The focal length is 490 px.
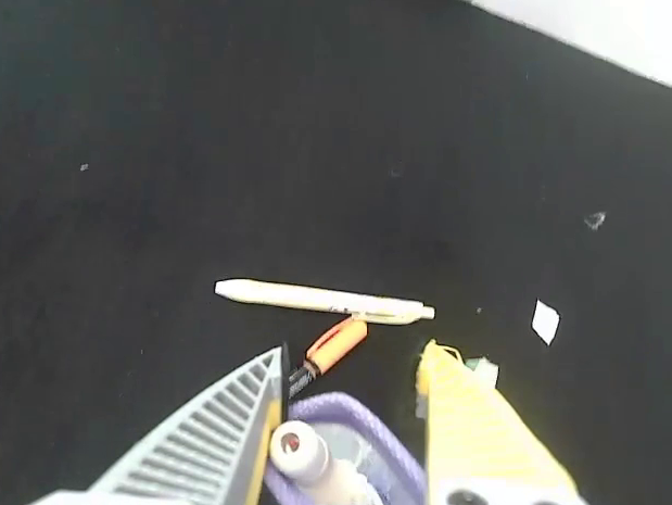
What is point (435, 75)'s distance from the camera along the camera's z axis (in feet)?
1.23

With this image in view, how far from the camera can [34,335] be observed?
0.24 m

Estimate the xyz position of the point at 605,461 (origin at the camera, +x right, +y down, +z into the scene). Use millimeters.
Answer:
(204, 158, 383)

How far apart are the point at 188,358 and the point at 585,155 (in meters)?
0.36

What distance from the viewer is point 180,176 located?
286 millimetres

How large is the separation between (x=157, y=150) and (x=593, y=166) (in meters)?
0.35

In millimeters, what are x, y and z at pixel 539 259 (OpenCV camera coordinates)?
(156, 5, 385)

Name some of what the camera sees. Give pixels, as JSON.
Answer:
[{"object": "white tube", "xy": [303, 453]}]

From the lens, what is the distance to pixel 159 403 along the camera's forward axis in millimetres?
265

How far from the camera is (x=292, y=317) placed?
0.986 feet

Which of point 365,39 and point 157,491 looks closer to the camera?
point 157,491

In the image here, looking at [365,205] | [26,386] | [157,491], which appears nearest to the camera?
[157,491]

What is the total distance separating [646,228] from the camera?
1.444 ft

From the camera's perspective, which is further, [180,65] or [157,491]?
[180,65]

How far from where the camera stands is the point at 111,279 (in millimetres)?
263

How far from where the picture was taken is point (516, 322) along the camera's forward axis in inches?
14.48

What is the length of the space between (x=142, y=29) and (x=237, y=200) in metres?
0.12

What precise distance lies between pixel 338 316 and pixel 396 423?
78 mm
